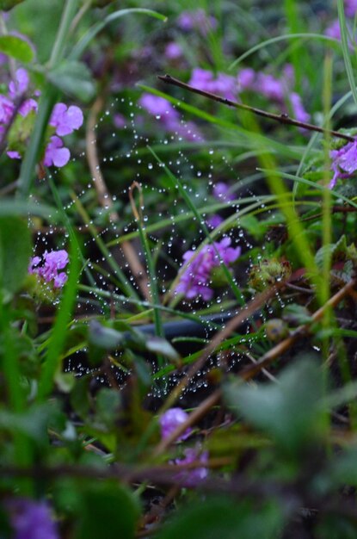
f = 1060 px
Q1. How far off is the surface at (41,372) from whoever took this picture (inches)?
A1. 10.1 inches

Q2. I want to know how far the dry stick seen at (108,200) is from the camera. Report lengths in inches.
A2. 18.8 inches

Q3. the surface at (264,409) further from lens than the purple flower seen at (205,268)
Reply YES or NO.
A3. NO

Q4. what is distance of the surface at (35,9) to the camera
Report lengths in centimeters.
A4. 69.0 centimeters

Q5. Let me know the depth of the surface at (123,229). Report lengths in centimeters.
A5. 45.6 centimeters

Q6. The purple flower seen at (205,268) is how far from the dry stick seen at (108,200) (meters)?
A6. 0.112 meters

